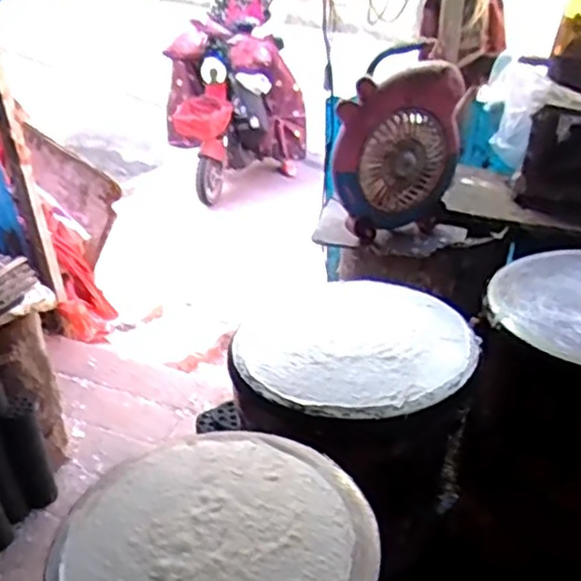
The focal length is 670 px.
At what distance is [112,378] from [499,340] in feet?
5.612

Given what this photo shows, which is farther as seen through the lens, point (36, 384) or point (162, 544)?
point (36, 384)

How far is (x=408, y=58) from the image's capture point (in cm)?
155.1

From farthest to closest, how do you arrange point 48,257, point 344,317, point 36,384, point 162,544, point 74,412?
point 48,257, point 74,412, point 36,384, point 344,317, point 162,544

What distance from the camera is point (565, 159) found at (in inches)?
59.65

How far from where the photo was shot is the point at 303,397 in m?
0.948

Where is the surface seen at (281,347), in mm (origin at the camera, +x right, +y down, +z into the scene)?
(-16, 95, 1041)

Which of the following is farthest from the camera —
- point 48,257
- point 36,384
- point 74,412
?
point 48,257

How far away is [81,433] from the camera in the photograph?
2193 mm

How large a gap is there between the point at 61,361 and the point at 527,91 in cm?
185.7

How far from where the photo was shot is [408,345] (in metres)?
1.040

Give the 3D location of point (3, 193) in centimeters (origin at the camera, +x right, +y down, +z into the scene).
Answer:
(-103.0, -32.5, 242.6)

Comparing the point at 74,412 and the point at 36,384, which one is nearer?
the point at 36,384

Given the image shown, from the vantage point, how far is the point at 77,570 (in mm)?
694

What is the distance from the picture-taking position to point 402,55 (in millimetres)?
1548

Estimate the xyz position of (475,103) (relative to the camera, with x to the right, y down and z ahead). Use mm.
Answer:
(430, -419, 1721)

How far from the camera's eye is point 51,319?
8.611 ft

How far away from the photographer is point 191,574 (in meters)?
0.677

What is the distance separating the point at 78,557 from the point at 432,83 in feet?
3.340

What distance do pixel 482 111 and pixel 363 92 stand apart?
55.1 centimetres

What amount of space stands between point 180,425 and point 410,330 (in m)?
1.380

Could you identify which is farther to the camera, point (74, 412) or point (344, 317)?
point (74, 412)

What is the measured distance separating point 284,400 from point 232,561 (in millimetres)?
296
